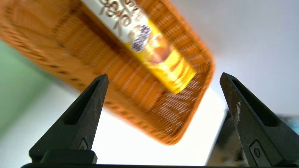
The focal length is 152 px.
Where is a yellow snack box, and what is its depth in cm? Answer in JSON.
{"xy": [149, 44], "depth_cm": 23.6}
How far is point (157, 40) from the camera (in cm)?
24.0
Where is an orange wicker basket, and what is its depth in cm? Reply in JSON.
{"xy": [145, 98], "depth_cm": 30.6}
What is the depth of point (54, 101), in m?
0.240
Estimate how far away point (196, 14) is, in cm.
26.2
